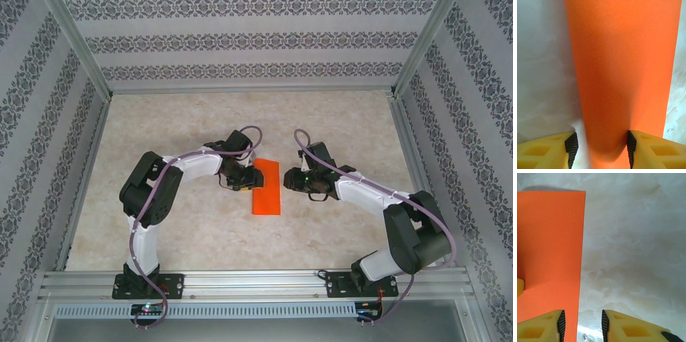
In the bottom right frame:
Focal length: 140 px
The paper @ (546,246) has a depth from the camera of six inches.
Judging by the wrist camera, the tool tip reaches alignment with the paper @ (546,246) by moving up.
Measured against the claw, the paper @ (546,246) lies left.
